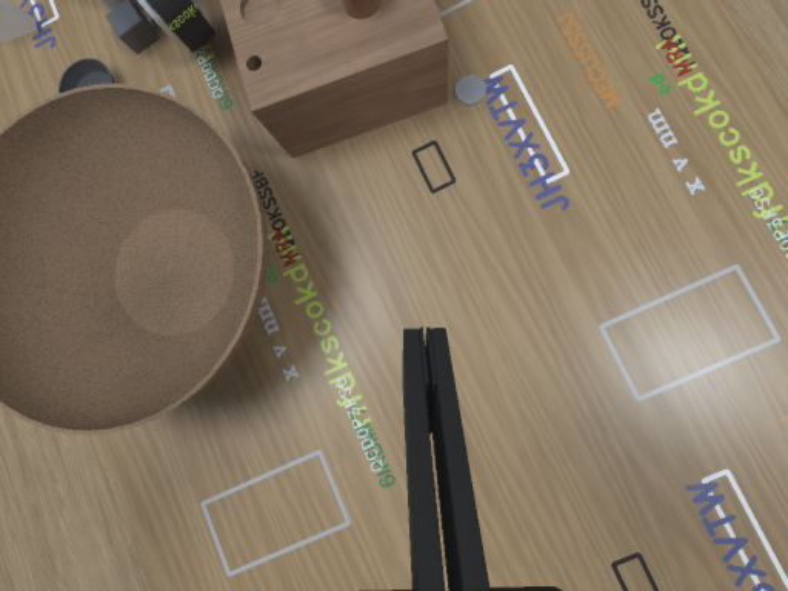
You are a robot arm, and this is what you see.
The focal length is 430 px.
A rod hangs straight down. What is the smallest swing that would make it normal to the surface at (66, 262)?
45°.
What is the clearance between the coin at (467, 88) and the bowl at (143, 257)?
174 mm.
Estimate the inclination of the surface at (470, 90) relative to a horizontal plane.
0°.
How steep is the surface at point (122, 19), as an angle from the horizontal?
0°.
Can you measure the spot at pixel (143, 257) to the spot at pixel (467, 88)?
295 mm.
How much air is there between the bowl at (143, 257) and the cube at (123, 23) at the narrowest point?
104 mm.
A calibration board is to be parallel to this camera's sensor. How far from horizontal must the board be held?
8°.
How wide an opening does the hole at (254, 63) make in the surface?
11 mm.
